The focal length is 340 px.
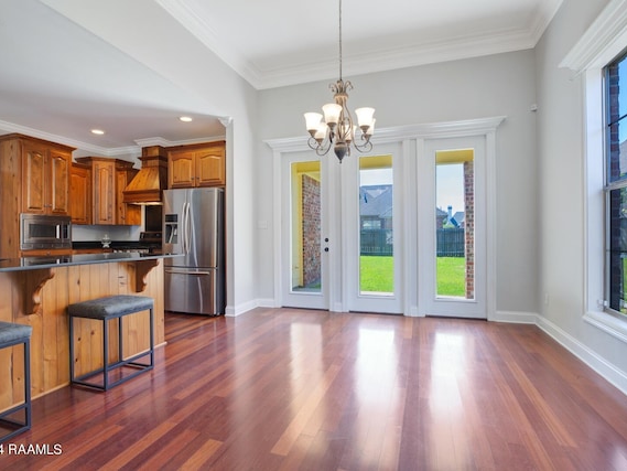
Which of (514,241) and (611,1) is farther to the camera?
(514,241)

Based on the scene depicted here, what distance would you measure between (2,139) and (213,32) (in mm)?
3210

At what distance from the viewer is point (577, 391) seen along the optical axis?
2.26 meters

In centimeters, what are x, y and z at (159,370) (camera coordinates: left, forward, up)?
(120, 267, -104)

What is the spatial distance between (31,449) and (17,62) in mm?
3043

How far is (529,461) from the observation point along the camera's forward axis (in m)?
1.56

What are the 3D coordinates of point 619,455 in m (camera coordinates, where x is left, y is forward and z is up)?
(-1.44, 1.61, -1.03)

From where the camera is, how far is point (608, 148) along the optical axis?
2.64 metres

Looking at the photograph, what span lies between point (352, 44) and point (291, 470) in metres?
4.18

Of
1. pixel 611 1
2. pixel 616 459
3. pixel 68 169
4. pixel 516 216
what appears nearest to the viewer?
pixel 616 459

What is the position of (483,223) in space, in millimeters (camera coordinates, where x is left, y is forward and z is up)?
(-1999, 4030, 143)

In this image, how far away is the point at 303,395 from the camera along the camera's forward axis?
7.29 ft

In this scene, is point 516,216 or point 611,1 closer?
point 611,1

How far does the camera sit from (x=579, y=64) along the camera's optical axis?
8.97 ft

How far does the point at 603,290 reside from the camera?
2683 mm

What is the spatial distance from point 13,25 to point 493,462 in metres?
3.92

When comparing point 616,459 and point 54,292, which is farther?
point 54,292

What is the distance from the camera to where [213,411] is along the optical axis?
2022 millimetres

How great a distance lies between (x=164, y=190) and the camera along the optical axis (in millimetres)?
5038

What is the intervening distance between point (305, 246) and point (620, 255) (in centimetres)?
329

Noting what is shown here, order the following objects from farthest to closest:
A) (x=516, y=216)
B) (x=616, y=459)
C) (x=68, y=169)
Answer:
(x=68, y=169) > (x=516, y=216) > (x=616, y=459)

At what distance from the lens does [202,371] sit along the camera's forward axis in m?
2.64

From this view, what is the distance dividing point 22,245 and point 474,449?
214 inches
